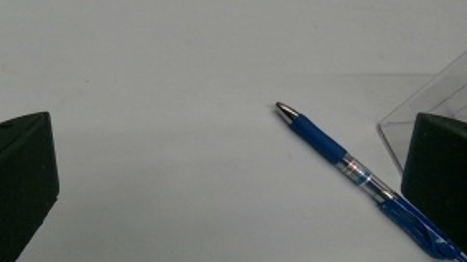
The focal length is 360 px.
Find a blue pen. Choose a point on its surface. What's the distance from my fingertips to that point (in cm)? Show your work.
Where the fingertips would meet: at (237, 145), depth ≈ 11.4 cm
Blue pen: at (396, 208), depth ≈ 21.9 cm
Ahead = object depth − fingertip depth = 21.9 − 11.4 = 10.5 cm
Right of the fingertips ≈ 10.7 cm
Down from the fingertips ≈ 4.6 cm
Straight-line distance = √(ahead² + right² + down²) = √(10.5² + 10.7² + 4.6²) = 15.7 cm
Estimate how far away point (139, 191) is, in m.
0.19
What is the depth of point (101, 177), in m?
0.19
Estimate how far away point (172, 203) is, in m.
0.19
